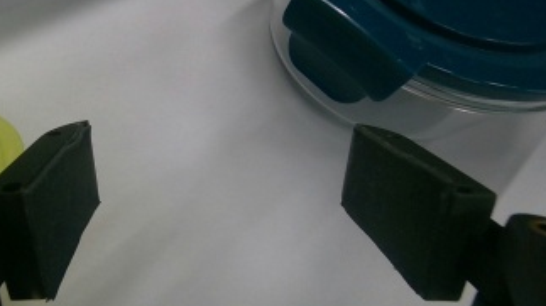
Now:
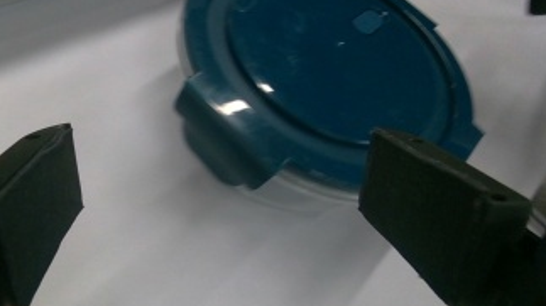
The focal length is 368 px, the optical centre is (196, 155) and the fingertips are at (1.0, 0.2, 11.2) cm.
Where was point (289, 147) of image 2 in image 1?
[424, 47]
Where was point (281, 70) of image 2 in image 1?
out of view
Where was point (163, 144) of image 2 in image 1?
[252, 77]
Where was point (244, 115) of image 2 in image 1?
[365, 14]
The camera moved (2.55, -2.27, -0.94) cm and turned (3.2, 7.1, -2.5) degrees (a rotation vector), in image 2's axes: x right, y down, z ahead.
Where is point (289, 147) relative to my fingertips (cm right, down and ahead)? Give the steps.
Same point in image 1: (424, 47)
Lens distortion: small
Without the rotation = (424, 47) rotated by (-3.2, -7.1, 2.5) degrees = (366, 83)
Shift in x = 366 - 289 = 77 px
Pixels from centre = 366 - 196 = 170 px
Depth = (focal length * move right - pixels from centre * move ahead) / shift = (368 * 2.55 - 170 * (-0.94)) / 77 = (938.4 - (-159.8)) / 77 = 1098.2 / 77 = 14.3 cm
Right of the camera = (x - centre x) * depth / focal length = (289 - 196) * 14.3 / 368 = 3.6 cm
Down from the camera = (y - centre y) * depth / focal length = (147 - 155) * 14.3 / 368 = -0.3 cm
Offset = (right, down, depth) - fingertips = (3.6, -0.3, 14.3) - (1.0, 0.2, 11.2) = (2.6, -0.5, 3.1) cm
Between the fingers? no
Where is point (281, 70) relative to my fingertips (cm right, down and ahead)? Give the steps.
Same point in image 1: out of view, so can't triangulate
Depth ≈ 15.5 cm
Right of the camera = (x - centre x) * depth / focal length = (281 - 196) * 15.5 / 368 = 3.6 cm
Down from the camera = (y - centre y) * depth / focal length = (70 - 155) * 15.5 / 368 = -3.6 cm
Offset = (right, down, depth) - fingertips = (3.6, -3.6, 15.5) - (1.0, 0.2, 11.2) = (2.6, -3.8, 4.3) cm
Between the fingers? no
